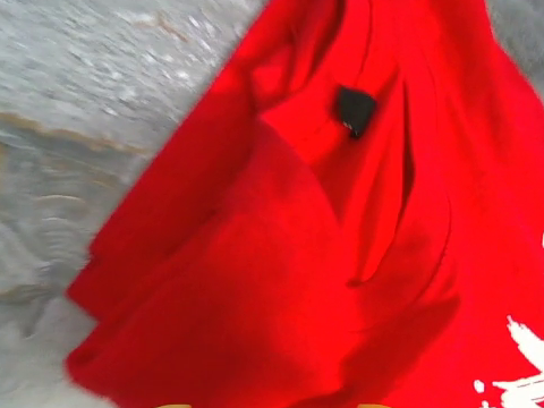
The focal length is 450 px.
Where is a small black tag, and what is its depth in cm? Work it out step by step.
Position in the image: (356, 105)
Endpoints: (345, 126), (361, 92)
Span in the image = sqrt((361 - 345)^2 + (126 - 92)^2) = 38 px
Physical span ≈ 1.4 cm
Depth = focal length * physical span / span in the image = 450 * 1.4 / 38 = 16.6 cm
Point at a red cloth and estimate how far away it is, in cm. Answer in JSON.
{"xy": [205, 292], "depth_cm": 13.7}
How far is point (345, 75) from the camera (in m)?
0.16
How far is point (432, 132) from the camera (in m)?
0.19
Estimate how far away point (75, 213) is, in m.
0.14
